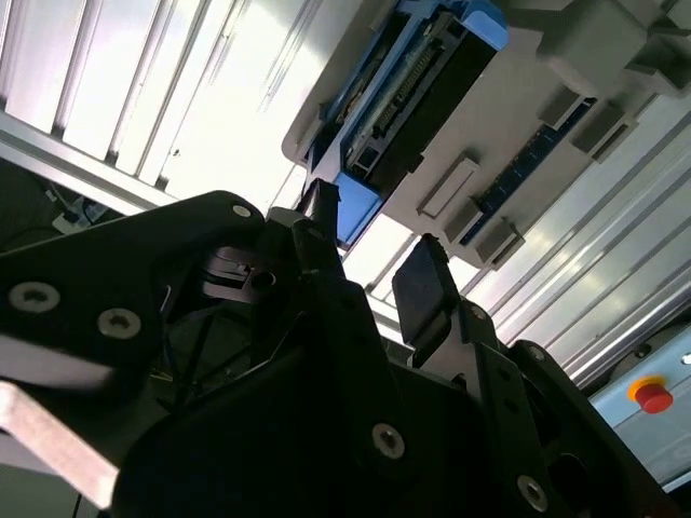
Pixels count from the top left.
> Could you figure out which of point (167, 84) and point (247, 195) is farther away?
point (247, 195)
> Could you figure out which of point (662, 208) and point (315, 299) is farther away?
point (662, 208)
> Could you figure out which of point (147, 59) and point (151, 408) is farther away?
point (147, 59)
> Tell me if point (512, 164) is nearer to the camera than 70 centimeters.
yes
